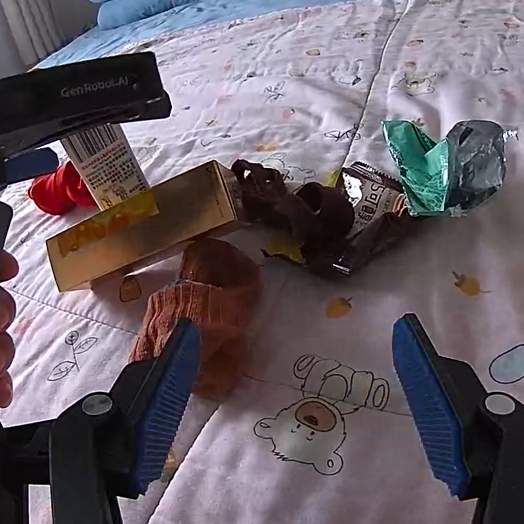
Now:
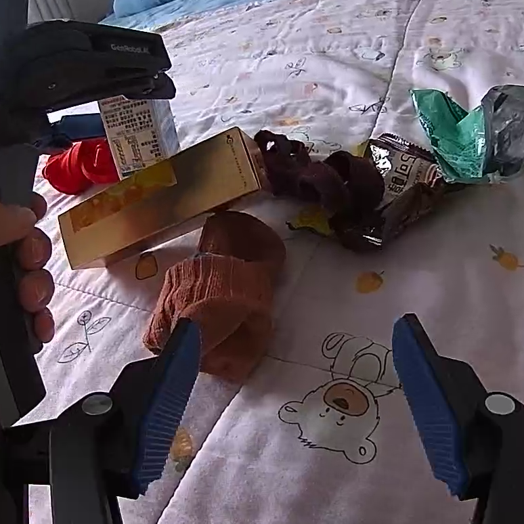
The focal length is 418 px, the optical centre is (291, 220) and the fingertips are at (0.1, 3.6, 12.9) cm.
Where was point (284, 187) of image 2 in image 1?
[259, 214]
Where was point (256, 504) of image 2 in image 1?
[234, 511]
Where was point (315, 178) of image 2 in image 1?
[288, 208]
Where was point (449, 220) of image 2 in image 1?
[415, 247]
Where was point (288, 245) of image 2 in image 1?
[262, 271]
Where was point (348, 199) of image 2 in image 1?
[319, 228]
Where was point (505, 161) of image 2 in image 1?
[469, 191]
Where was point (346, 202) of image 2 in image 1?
[317, 231]
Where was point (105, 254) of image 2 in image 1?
[91, 278]
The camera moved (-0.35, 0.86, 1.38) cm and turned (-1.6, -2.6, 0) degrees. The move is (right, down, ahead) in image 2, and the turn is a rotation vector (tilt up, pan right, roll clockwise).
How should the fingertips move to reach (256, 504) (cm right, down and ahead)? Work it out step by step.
In image 1: (234, 511)
Lens distortion: too large to triangulate
Depth by eye ~ 12.2 cm
Right of the camera ~ -1.3 cm
Down from the camera ~ 10.0 cm
Offset = (right, down, depth) - fingertips = (-1.3, 10.0, 12.2) - (0.1, 3.6, 12.9) = (-1.4, 6.4, -0.7) cm
Between the fingers? no
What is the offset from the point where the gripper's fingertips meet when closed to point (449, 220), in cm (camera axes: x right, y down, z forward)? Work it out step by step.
In image 1: (415, 247)
Lens distortion: small
With the camera's turn undone = (415, 247) rotated by (1.6, 2.6, 0) degrees = (436, 236)
Shift in y = 236 - 220 = 16 px
Pixels from centre = 236 - 220 = 16 px
Depth = (focal length * move down - pixels from centre * move ahead) / shift = (418 * 0.86 - 16 * 1.38) / 16 = (359.48 - 22.08) / 16 = 337.4 / 16 = 21.1 cm
Right of the camera ~ 8.4 cm
Down from the camera ~ 0.0 cm
Offset = (right, down, depth) - fingertips = (8.4, 0.0, 21.1) - (0.1, 3.6, 12.9) = (8.3, -3.6, 8.2) cm
Between the fingers? no
